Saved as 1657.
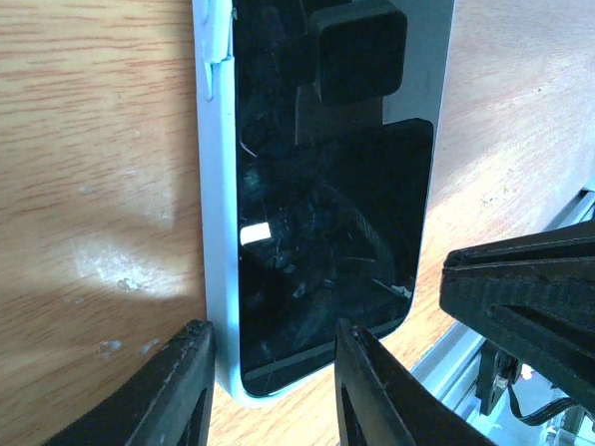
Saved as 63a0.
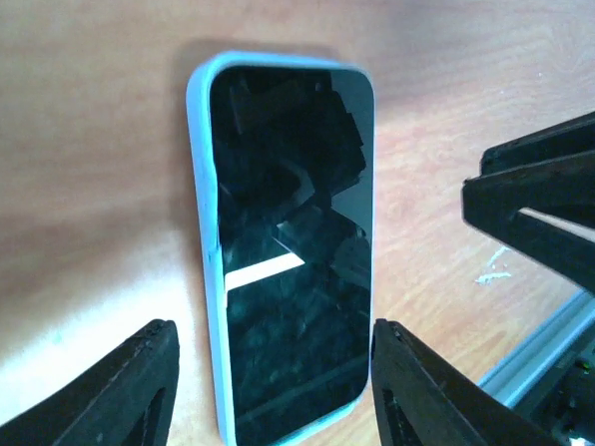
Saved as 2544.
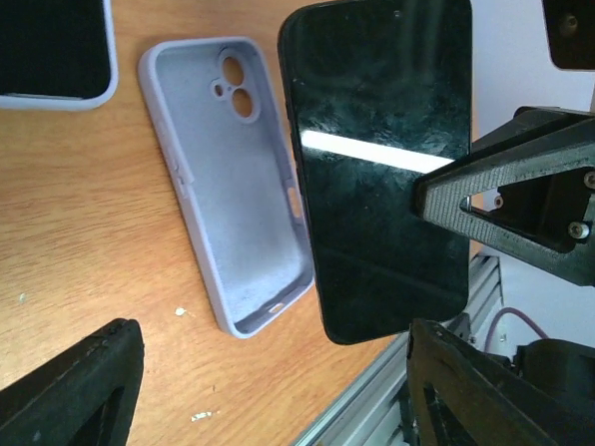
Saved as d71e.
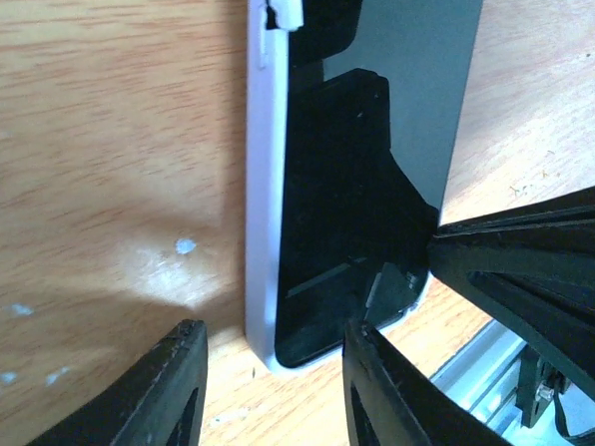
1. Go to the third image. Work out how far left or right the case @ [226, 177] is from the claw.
That's 1 in left.
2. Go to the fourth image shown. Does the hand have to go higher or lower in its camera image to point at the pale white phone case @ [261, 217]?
Up.
